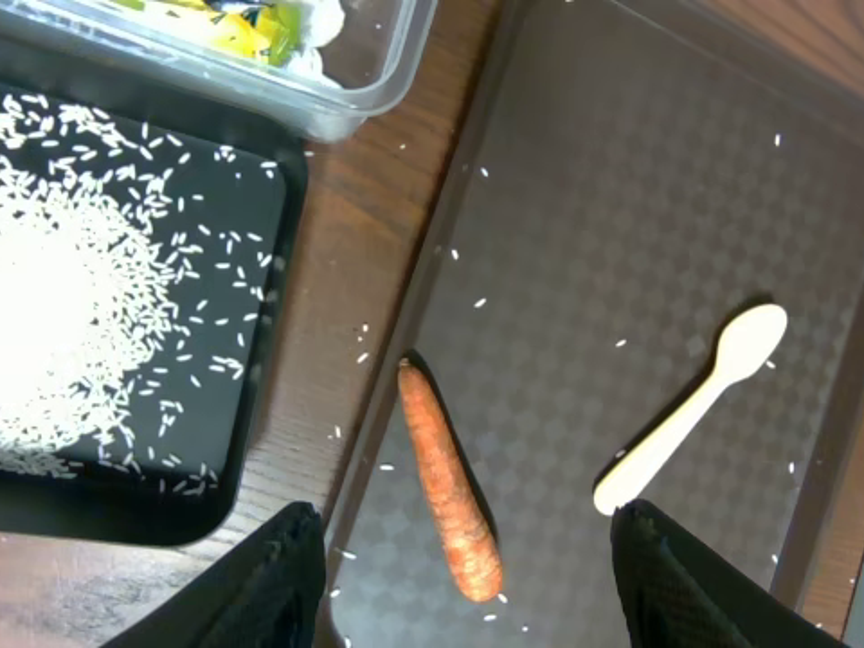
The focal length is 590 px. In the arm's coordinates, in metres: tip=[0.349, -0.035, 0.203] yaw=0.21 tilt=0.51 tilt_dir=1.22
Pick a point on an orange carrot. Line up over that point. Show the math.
Orange carrot: at (465, 531)
Going straight down, the gripper lands at: (342, 376)
Offset right in the image: about 0.058 m
Offset up in the image: about -0.076 m
Image right, in the arm's axes = (cos(yaw), sin(yaw)) = (cos(0.21), sin(0.21)) = (0.978, 0.208)
Image up, in the arm's axes = (-sin(yaw), cos(yaw)) = (-0.208, 0.978)
Move = offset right * image right + offset up * image up = 0.058 * (0.978, 0.208) + (-0.076) * (-0.208, 0.978) = (0.073, -0.062) m
New position = tip + move = (0.349, -0.035) + (0.073, -0.062) = (0.422, -0.097) m
Distance to move = sqrt(0.073^2 + (-0.062)^2) = 0.096 m
Lined up before the move (within 0.02 m)? 0.096 >= 0.02, so no
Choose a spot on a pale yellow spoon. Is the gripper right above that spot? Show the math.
Pale yellow spoon: at (753, 333)
Going straight down, the gripper lands at: (342, 376)
Offset right in the image: about 0.244 m
Offset up in the image: about 0.022 m
Image right, in the arm's axes = (cos(yaw), sin(yaw)) = (cos(0.21), sin(0.21)) = (0.978, 0.208)
Image up, in the arm's axes = (-sin(yaw), cos(yaw)) = (-0.208, 0.978)
Move = offset right * image right + offset up * image up = 0.244 * (0.978, 0.208) + 0.022 * (-0.208, 0.978) = (0.234, 0.072) m
New position = tip + move = (0.349, -0.035) + (0.234, 0.072) = (0.583, 0.037) m
Distance to move = sqrt(0.234^2 + 0.072^2) = 0.245 m
Lined up (within 0.02 m)? 0.245 >= 0.02, so no
